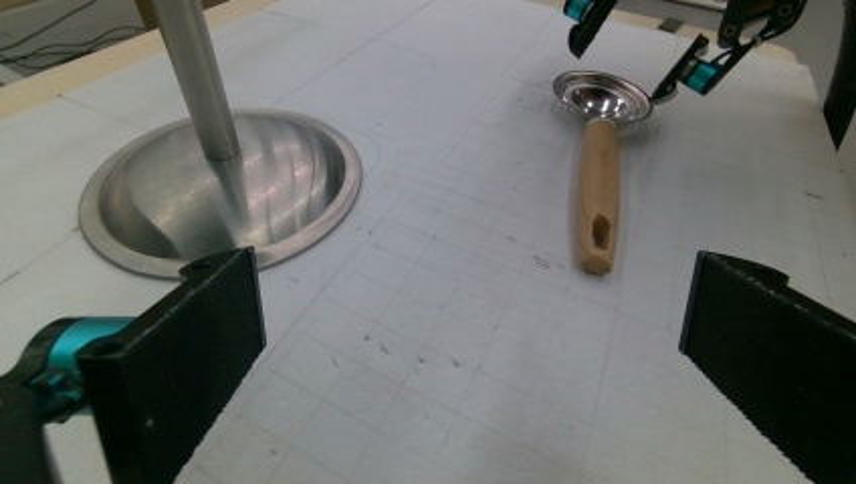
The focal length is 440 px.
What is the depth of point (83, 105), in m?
0.298
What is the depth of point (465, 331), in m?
0.193
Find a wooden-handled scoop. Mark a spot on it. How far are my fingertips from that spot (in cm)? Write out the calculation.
Where the fingertips would meet: pixel (465, 271), depth ≈ 11.4 cm
Wooden-handled scoop: pixel (598, 176), depth ≈ 25.8 cm
Ahead = object depth - fingertip depth = 25.8 - 11.4 = 14.4 cm
Right of the fingertips ≈ 9.1 cm
Down from the fingertips ≈ -4.6 cm
Distance = √(ahead² + right² + down²) = √(14.4² + 9.1² + (-4.6)²) = 17.6 cm
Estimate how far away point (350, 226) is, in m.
0.235
